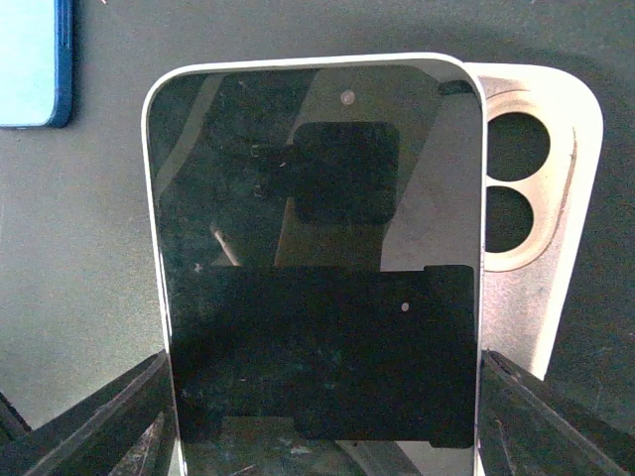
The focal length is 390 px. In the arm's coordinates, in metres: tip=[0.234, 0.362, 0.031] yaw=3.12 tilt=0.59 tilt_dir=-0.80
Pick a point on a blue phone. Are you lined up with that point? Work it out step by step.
Blue phone: at (36, 27)
Going straight down, the gripper lands at: (324, 374)
Offset right in the picture ≈ -0.142 m
Offset up in the picture ≈ 0.121 m
Picture right, in the arm's axes = (cos(yaw), sin(yaw)) = (cos(3.12), sin(3.12)) = (-1.000, 0.022)
Picture up, in the arm's axes = (-sin(yaw), cos(yaw)) = (-0.022, -1.000)
Move = offset right × picture right + offset up × picture up = -0.142 × (-1.000, 0.022) + 0.121 × (-0.022, -1.000) = (0.139, -0.124) m
Goal = tip + move = (0.234, 0.362) + (0.139, -0.124) = (0.373, 0.238) m
Distance to move = √(0.139² + (-0.124)²) = 0.186 m
Lined up (within 0.02 m)? 0.186 ≥ 0.02, so no
